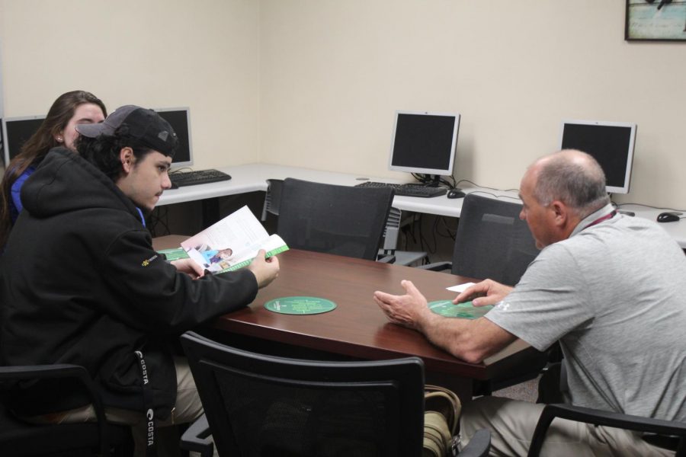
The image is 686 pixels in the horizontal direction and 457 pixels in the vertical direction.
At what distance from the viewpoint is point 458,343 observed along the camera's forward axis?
1.79 m

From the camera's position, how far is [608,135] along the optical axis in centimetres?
383

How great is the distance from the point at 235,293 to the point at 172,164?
2.57m

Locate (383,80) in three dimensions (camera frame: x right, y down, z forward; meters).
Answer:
(0.26, -0.95, 4.80)

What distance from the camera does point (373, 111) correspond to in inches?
192

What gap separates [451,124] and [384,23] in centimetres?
88

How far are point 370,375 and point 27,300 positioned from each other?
105 centimetres

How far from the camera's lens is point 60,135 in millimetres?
2895

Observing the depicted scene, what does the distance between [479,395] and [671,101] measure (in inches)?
87.0

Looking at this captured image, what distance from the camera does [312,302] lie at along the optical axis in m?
2.19

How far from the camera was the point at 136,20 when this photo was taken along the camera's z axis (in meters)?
4.47

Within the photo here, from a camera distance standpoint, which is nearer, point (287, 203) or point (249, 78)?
point (287, 203)

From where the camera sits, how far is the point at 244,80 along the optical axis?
5.25 meters

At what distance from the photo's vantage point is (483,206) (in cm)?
291

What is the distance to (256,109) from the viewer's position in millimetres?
5398

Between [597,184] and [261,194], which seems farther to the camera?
[261,194]

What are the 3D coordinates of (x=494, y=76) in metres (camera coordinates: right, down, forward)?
(0.88, -0.89, 4.38)

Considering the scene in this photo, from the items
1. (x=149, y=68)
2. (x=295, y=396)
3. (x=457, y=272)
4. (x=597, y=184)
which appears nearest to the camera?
(x=295, y=396)

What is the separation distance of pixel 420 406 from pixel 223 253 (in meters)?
1.24

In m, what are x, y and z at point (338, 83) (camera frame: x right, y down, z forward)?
(-0.03, -0.96, 4.99)

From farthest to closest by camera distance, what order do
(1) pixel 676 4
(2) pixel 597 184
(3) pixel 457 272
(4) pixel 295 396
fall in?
(1) pixel 676 4
(3) pixel 457 272
(2) pixel 597 184
(4) pixel 295 396

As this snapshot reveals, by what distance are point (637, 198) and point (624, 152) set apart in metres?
0.36

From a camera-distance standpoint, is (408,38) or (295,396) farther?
(408,38)
